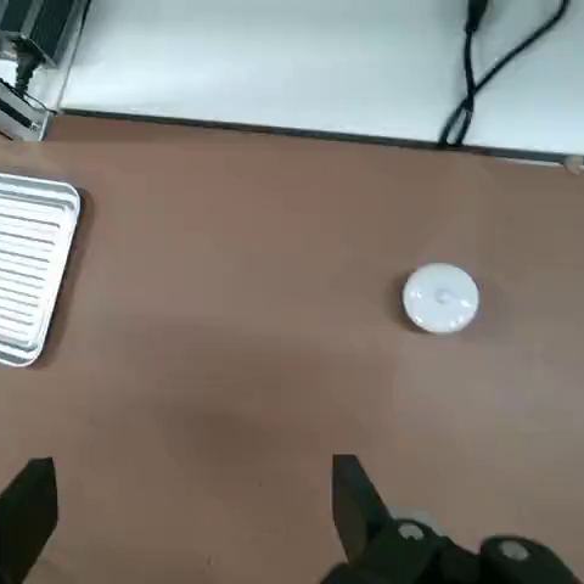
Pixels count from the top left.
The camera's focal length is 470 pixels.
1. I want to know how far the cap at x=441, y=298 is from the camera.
roughly 342 mm
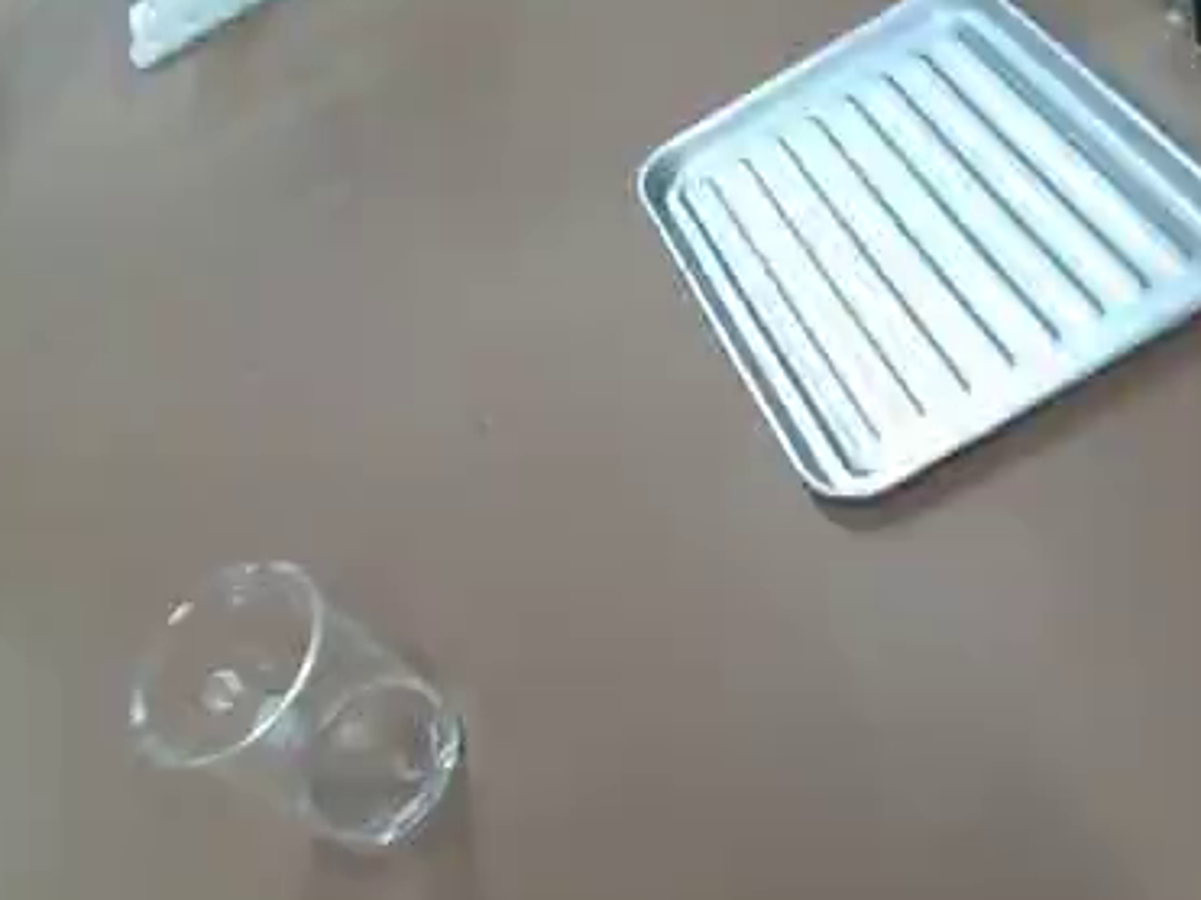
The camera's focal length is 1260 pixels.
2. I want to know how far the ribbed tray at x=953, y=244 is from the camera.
roughly 538 mm
